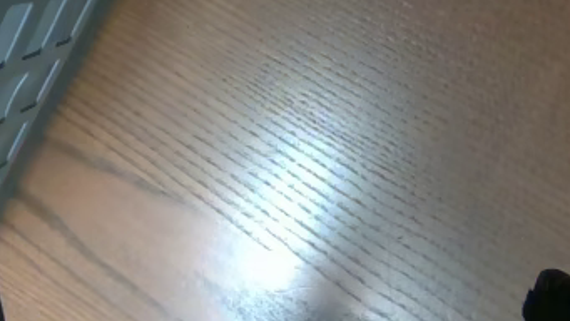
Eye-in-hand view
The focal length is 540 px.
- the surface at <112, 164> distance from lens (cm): 28.9
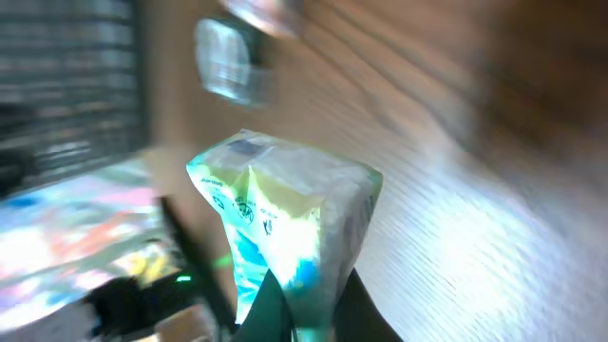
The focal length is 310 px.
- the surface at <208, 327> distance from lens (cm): 47.6
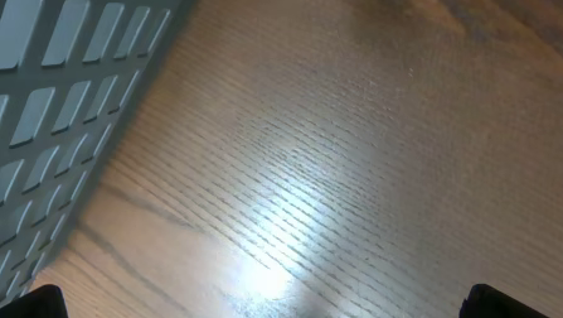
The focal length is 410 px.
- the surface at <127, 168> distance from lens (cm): 28.5
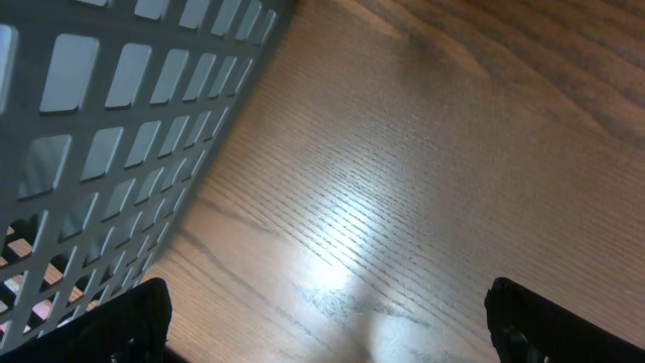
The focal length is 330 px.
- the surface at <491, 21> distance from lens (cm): 20.3
